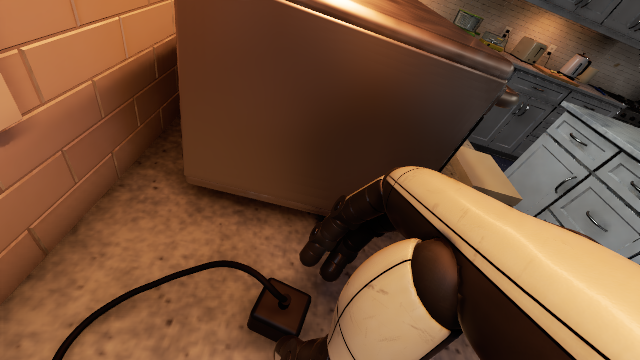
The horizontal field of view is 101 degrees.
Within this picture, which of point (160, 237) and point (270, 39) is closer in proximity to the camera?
point (270, 39)

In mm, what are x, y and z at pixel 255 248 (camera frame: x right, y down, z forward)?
(-73, 78, 302)

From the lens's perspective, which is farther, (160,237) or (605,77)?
(605,77)

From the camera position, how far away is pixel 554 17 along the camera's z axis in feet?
8.611

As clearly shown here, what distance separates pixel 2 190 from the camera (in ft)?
0.600

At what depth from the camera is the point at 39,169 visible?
20.6 centimetres

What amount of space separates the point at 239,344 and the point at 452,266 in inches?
8.47

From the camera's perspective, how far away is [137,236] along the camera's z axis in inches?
10.73

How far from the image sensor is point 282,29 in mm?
202

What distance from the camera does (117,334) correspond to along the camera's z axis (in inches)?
8.34

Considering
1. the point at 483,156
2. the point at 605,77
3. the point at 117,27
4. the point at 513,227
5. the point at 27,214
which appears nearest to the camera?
the point at 513,227

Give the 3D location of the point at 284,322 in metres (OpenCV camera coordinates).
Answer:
(-0.030, 0.120, 0.223)

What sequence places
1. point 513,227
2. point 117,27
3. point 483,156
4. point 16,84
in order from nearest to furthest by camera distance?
point 513,227 < point 16,84 < point 117,27 < point 483,156

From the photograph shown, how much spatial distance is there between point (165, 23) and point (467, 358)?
1.697ft

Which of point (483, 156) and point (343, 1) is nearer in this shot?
point (343, 1)

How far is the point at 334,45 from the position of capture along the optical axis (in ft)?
0.681

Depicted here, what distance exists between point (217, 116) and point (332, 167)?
0.126 m

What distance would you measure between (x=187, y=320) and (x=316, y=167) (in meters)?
0.186

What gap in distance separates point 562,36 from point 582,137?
194.3 cm

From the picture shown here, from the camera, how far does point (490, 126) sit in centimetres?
275.6

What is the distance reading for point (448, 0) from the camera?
257.4 centimetres

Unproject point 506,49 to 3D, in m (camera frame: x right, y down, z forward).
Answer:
(1.990, -1.392, 2.833)
